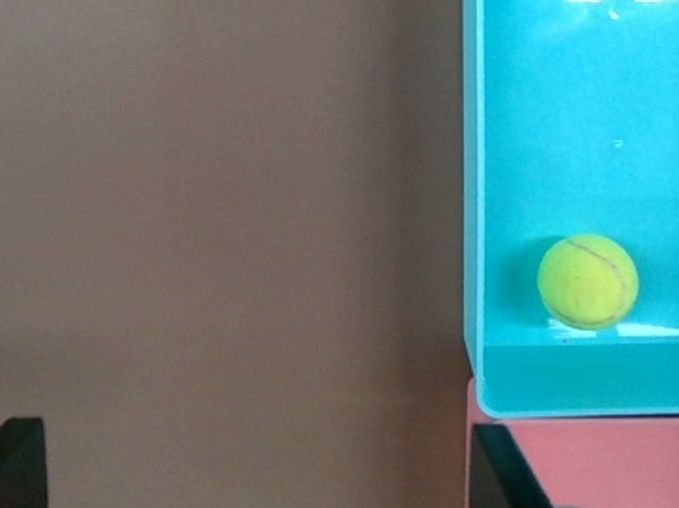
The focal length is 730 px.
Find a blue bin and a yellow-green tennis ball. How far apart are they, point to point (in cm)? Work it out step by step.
Blue bin: pixel (678, 42), depth ≈ 52.0 cm
Yellow-green tennis ball: pixel (588, 271), depth ≈ 48.1 cm
Offset in the image plane ≈ 18.0 cm
Depth offset = 52.0 - 48.1 = 3.9 cm
Straight-line distance = √(offset in the image plane² + depth offset²) = √(18.0² + 3.9²) = 18.4 cm
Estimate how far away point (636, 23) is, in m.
0.519
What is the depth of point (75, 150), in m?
0.540
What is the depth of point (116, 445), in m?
0.564
